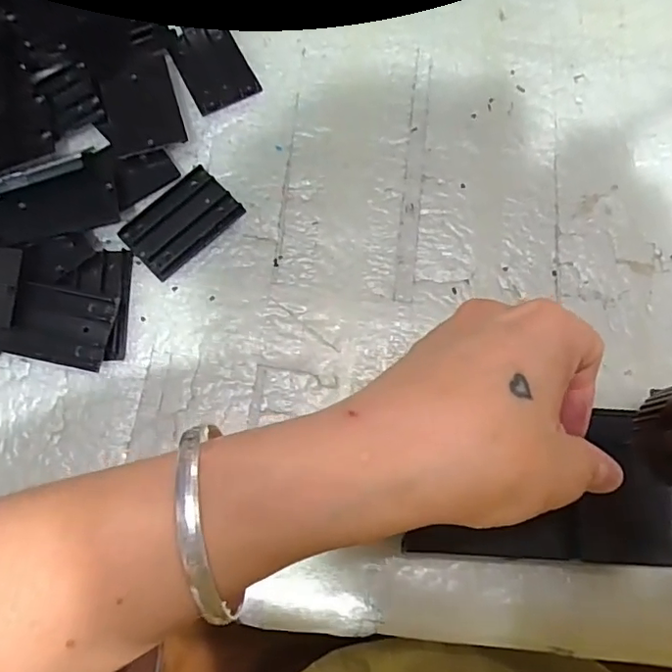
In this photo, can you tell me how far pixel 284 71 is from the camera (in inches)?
11.97

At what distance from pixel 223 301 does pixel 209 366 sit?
0.032 m

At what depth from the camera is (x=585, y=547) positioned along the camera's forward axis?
0.708 ft

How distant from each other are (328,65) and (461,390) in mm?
223

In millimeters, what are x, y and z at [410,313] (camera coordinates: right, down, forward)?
(36, -11, 267)

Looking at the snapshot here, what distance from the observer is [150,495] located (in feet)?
0.473

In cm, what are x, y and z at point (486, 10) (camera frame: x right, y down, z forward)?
(8.6, -18.6, 31.7)

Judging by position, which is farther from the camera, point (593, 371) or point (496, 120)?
point (496, 120)

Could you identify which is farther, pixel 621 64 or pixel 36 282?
pixel 621 64

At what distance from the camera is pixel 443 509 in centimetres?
15.0

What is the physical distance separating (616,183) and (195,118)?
22.4cm

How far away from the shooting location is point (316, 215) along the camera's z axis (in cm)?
28.2

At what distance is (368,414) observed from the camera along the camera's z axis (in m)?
0.157

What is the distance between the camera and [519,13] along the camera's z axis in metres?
0.316

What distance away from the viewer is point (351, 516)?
0.457 feet

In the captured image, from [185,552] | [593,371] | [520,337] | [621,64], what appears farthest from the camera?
[621,64]

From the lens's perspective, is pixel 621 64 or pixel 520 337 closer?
pixel 520 337

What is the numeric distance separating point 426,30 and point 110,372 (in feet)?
0.825

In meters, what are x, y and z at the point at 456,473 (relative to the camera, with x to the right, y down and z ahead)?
(0.032, 0.037, 0.149)

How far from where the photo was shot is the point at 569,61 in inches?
12.10

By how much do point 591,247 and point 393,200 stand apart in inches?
4.01

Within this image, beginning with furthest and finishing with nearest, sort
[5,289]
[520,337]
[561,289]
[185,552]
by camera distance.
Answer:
1. [561,289]
2. [5,289]
3. [520,337]
4. [185,552]

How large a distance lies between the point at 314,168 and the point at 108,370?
144 millimetres
